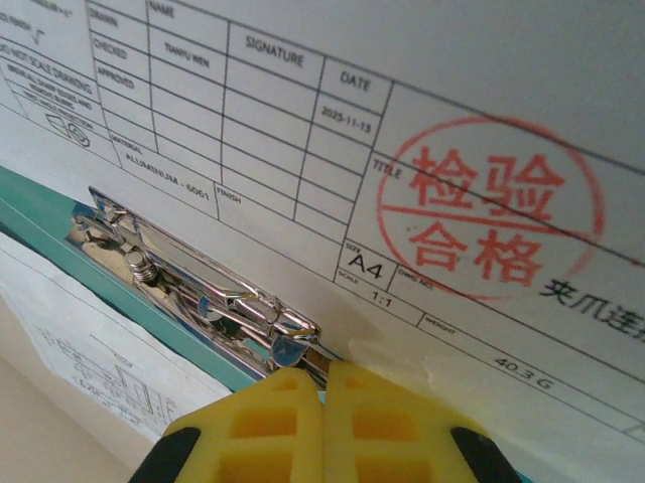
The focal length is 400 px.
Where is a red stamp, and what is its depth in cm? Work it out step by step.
Pixel: (489, 206)
Edge pixels: (377, 207), (603, 207)
Span in pixels = 603 − 377 = 226 px
Actual span ≈ 2.6 cm
Distance from the camera = focal length × actual span ÷ span in pixels = 400 × 2.6 ÷ 226 = 4.6 cm
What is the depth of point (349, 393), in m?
0.07
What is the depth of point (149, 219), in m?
0.09
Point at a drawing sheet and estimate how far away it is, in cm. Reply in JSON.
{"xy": [419, 170], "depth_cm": 4.9}
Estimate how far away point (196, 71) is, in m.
0.06
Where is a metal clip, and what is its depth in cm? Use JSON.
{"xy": [240, 321], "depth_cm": 10.0}
